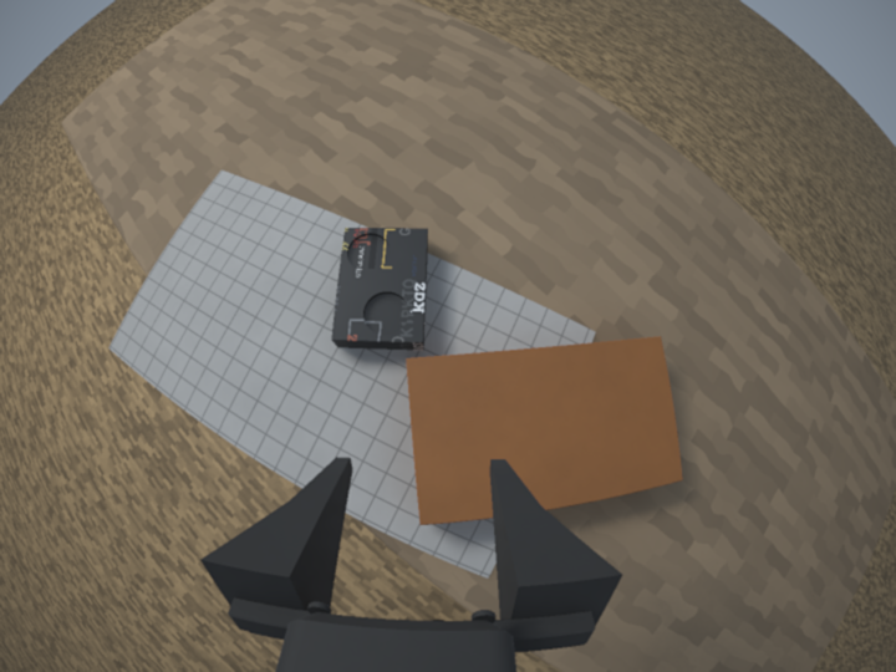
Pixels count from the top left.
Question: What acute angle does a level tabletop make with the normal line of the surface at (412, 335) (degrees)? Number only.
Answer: 88

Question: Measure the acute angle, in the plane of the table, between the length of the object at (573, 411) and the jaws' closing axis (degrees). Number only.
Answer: 5

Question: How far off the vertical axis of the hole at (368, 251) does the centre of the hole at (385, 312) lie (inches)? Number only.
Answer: 2

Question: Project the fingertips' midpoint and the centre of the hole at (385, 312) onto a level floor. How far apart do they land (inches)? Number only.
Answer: 5

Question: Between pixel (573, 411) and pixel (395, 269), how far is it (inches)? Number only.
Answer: 7

